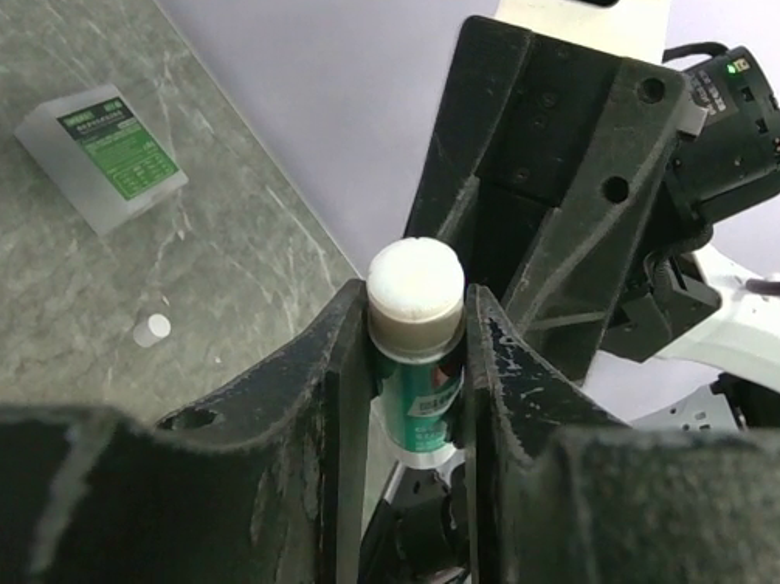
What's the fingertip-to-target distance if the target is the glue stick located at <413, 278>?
32 mm

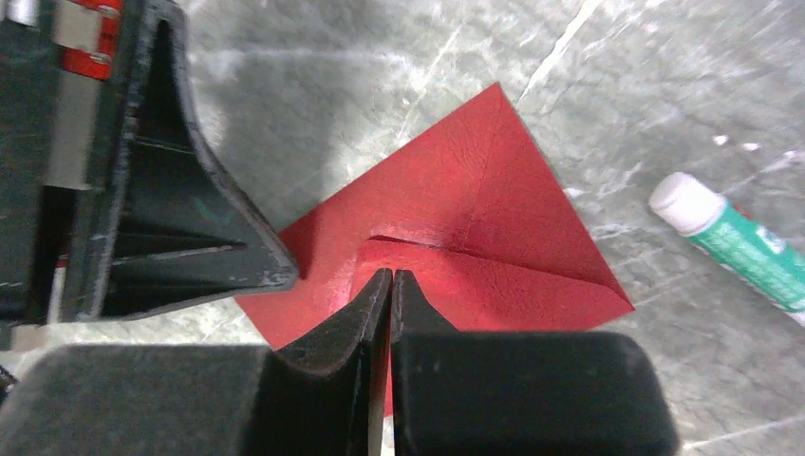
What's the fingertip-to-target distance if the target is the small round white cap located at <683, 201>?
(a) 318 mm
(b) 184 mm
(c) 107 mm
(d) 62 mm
c

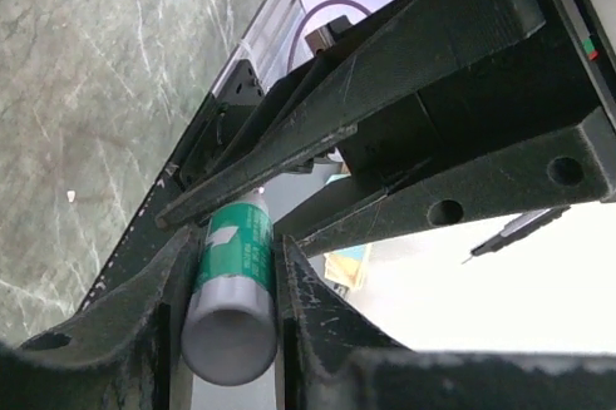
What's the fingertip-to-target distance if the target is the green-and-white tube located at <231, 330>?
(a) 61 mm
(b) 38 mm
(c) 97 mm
b

